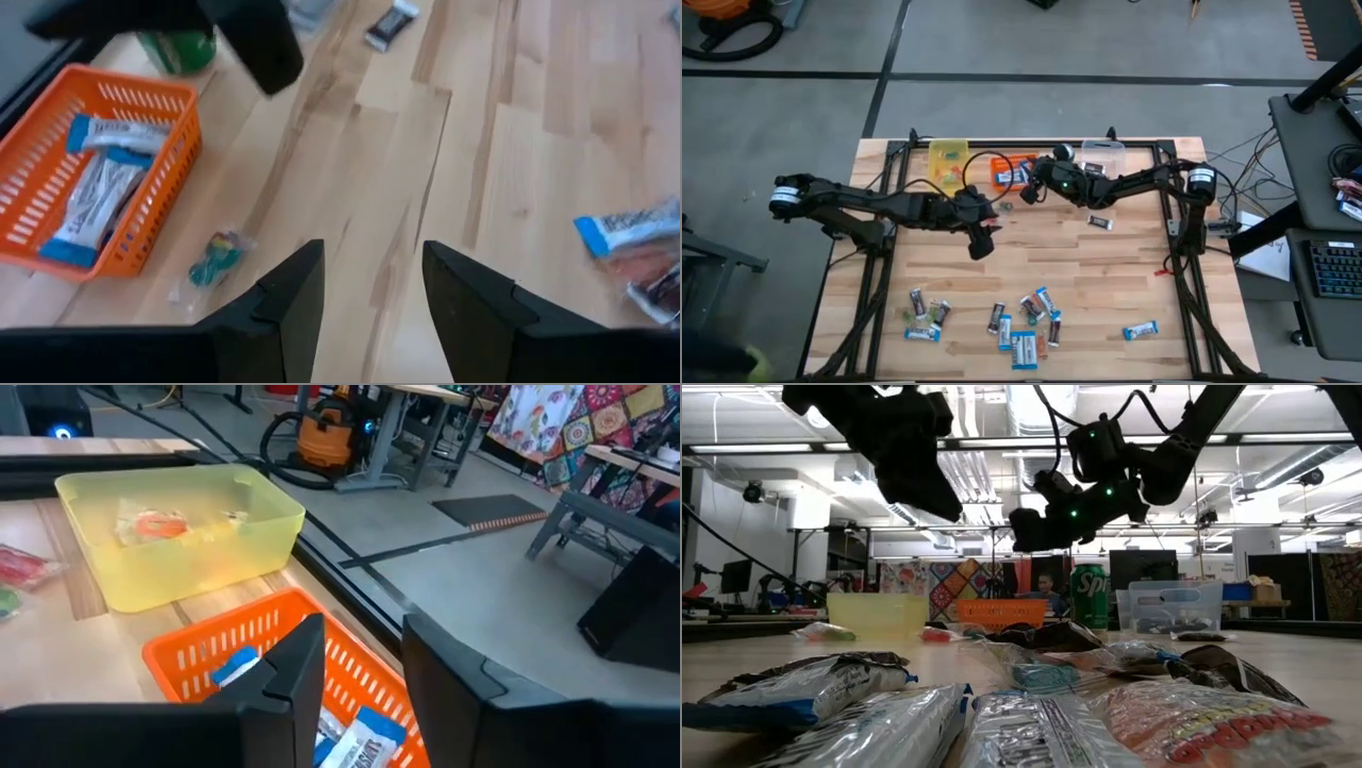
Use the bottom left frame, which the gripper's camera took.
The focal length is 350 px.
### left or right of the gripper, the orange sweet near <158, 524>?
I'd say left.

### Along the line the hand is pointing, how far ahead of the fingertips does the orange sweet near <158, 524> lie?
I'd say 251 millimetres.

